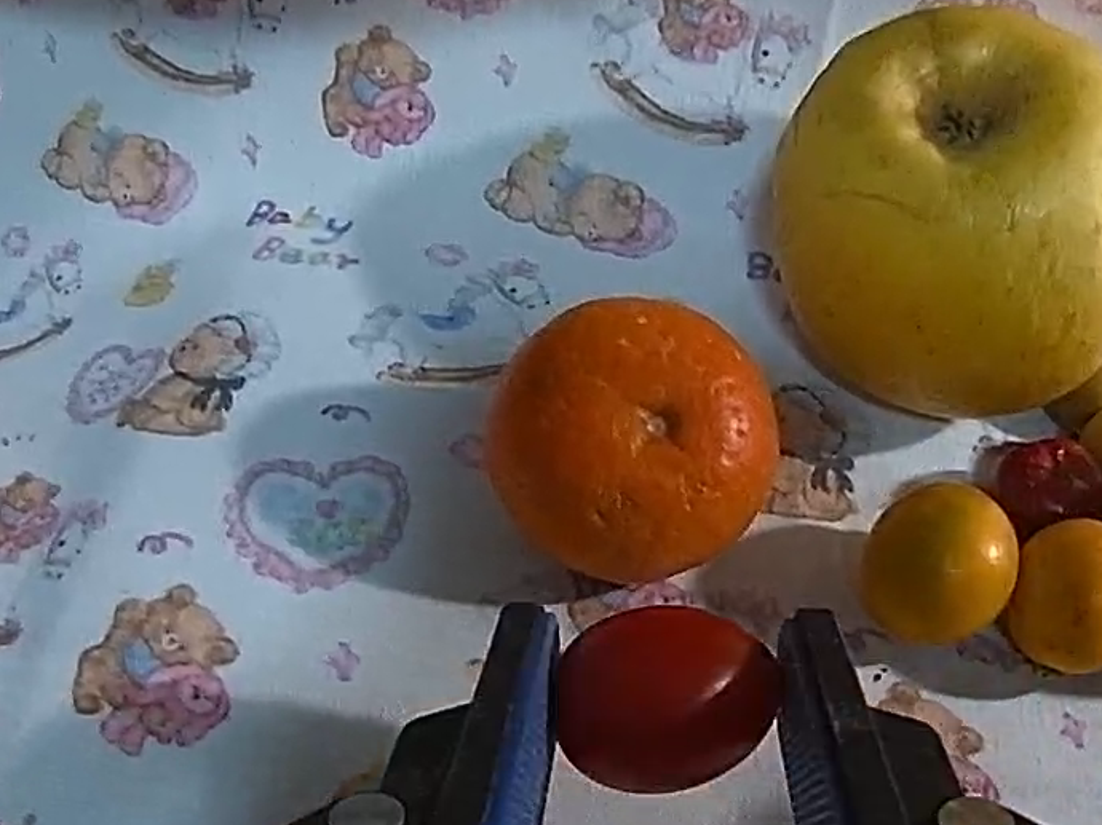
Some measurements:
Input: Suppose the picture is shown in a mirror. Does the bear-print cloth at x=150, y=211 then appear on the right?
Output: Yes
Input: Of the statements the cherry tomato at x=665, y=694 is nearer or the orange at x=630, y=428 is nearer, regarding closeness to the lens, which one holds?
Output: The cherry tomato is nearer
